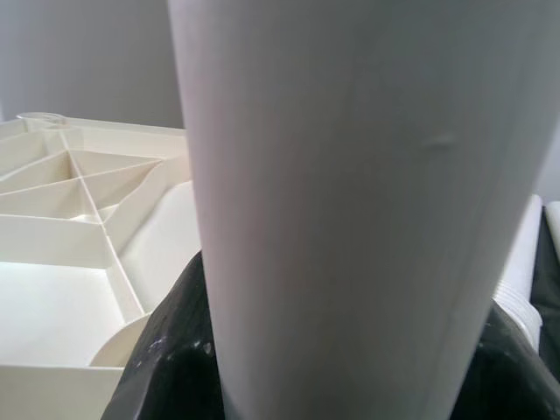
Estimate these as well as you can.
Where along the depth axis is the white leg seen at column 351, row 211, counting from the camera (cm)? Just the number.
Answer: 4.7
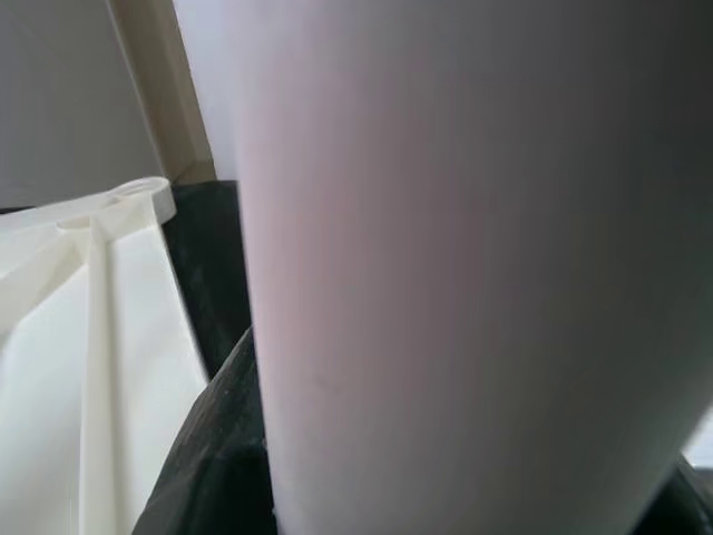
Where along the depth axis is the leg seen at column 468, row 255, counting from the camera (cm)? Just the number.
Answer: 5.1
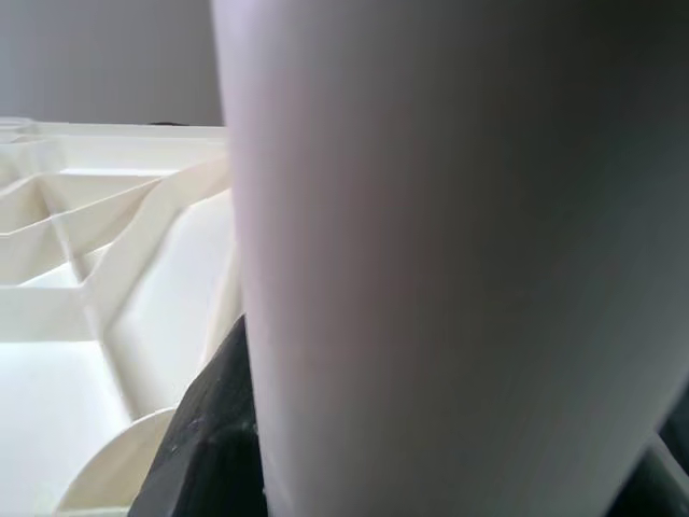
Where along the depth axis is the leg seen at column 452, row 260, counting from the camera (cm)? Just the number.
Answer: 5.1
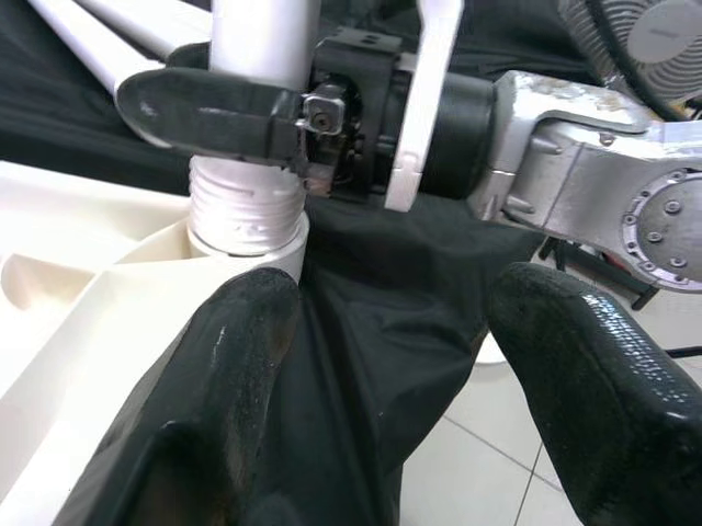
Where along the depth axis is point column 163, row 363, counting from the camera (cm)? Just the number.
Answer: 6.4
